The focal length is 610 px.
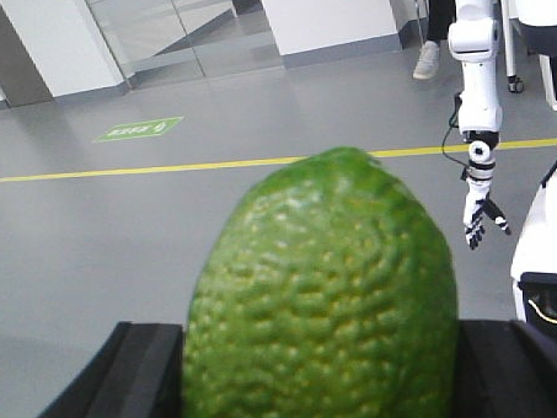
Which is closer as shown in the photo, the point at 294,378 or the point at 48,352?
the point at 294,378

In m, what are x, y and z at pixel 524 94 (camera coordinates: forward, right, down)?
(2.868, 1.188, -0.556)

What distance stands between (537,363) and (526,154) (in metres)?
2.50

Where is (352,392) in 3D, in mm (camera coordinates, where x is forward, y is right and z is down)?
(94, 11, 28)

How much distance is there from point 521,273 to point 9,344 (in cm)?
208.3

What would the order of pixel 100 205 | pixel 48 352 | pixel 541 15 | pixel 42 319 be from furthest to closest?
1. pixel 100 205
2. pixel 42 319
3. pixel 48 352
4. pixel 541 15

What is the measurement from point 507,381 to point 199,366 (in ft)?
0.16

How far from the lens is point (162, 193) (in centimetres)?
346.3

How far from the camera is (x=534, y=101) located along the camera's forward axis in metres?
2.77

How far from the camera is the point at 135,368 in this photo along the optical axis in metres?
0.10

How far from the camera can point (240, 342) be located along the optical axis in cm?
9.8

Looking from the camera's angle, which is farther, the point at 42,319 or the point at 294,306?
the point at 42,319

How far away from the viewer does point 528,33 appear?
1134 mm

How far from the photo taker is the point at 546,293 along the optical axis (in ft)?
4.52

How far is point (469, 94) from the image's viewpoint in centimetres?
134.7

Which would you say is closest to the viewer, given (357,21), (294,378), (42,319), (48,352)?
(294,378)

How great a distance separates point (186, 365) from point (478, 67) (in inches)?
52.19

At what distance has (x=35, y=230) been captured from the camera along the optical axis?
3.66 m

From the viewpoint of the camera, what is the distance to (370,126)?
3.22 metres

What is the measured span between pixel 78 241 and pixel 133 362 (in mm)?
3349

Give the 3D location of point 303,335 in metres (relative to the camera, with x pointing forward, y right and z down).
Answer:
(0.095, 0.004, 0.020)

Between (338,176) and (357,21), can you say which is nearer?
(338,176)

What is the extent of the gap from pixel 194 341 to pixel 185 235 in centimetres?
282.5
